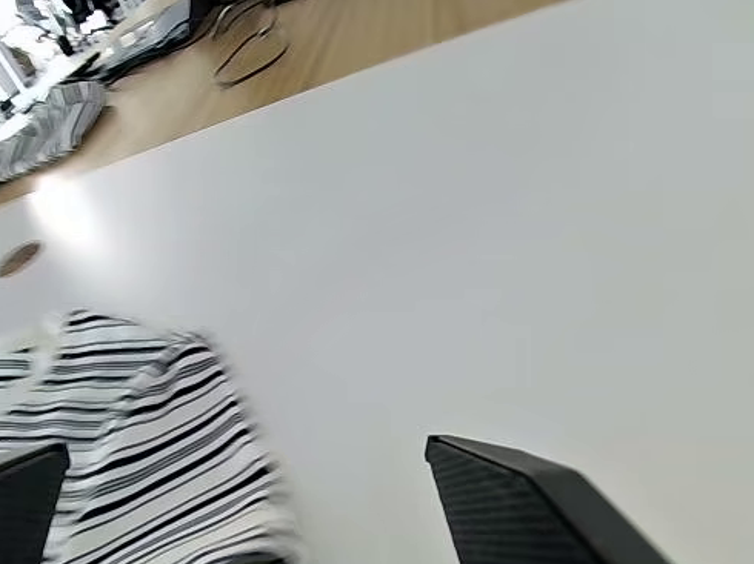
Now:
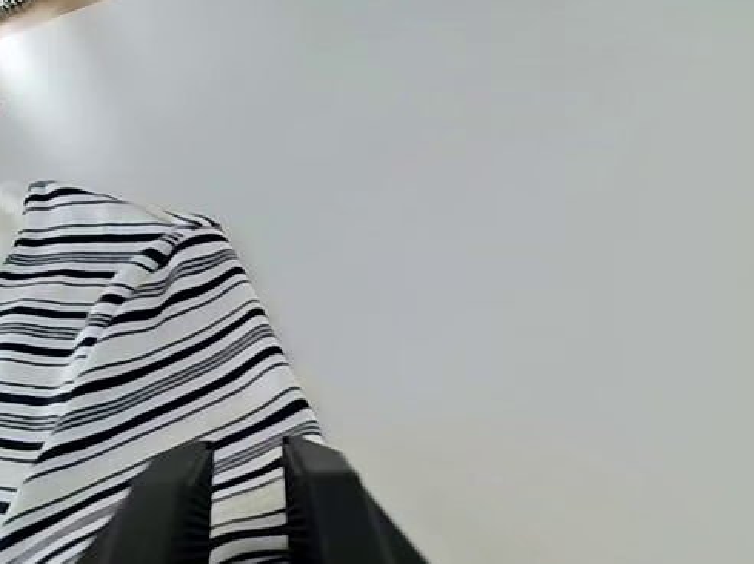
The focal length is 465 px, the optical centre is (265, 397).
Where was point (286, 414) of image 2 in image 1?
[255, 478]
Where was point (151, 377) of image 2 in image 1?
[159, 454]
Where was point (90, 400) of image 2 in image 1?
[113, 474]
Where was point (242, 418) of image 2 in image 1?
[219, 483]
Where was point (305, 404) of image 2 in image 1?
[265, 469]
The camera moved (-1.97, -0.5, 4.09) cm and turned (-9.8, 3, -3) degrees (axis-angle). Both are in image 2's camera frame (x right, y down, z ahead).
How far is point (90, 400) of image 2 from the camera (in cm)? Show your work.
Same point in image 1: (113, 474)
Lens distortion: small
With the camera's turn undone = (113, 474) rotated by (9.8, -3, 3) degrees = (86, 386)
Shift in y = 386 - 400 = -14 px
Pixels from centre = 386 - 397 = -11 px
Depth = (focal length · move down - pixels from centre · move ahead) / shift = (465 · (-0.5) - (-11) · 4.09) / (-14) = (-232.5 - (-44.99)) / (-14) = -187.51 / (-14) = 13.4 cm
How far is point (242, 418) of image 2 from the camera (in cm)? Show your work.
Same point in image 1: (219, 483)
Lens distortion: small
With the camera's turn undone = (219, 483) rotated by (9.8, -3, 3) degrees = (193, 400)
Shift in x = 193 - 242 = -49 px
Pixels from centre = 193 - 265 = -72 px
Depth = (focal length · move right - pixels from centre · move ahead) / shift = (465 · (-1.97) - (-72) · 4.09) / (-49) = (-916.05 - (-294.48)) / (-49) = -621.57 / (-49) = 12.7 cm
